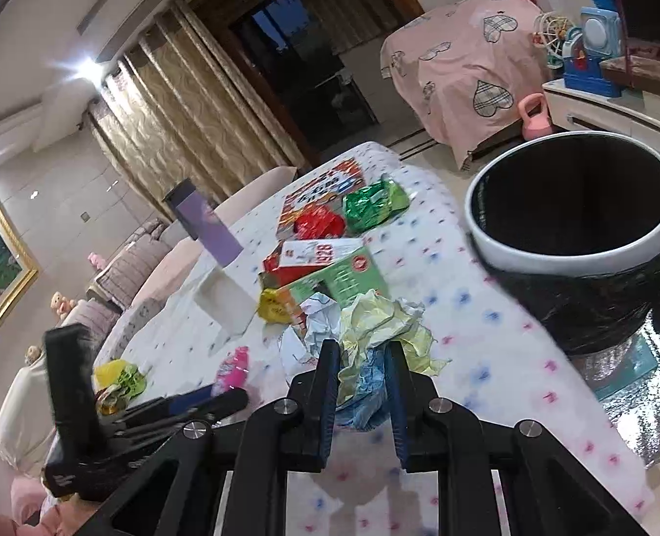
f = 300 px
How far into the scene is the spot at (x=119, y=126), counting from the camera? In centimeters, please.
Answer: 210.6 cm
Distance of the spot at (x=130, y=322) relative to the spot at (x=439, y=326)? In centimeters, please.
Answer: 192.2 cm
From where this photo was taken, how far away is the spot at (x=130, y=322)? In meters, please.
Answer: 1.558 m
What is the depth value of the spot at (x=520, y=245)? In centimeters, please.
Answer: 28.0 cm
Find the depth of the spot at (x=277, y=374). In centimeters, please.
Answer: 26.5 cm
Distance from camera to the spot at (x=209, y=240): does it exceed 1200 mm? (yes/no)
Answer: No
